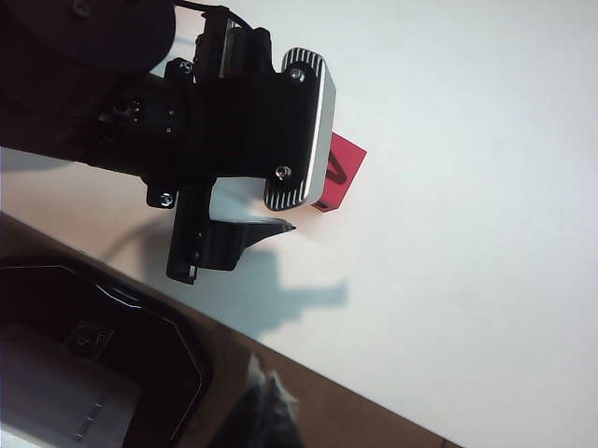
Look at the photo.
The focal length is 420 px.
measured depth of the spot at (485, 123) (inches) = 15.7
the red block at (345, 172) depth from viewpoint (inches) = 12.7
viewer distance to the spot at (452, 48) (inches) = 15.5
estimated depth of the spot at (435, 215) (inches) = 15.2
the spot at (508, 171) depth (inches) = 15.8
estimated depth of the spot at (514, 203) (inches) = 15.7
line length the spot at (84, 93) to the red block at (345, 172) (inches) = 8.2
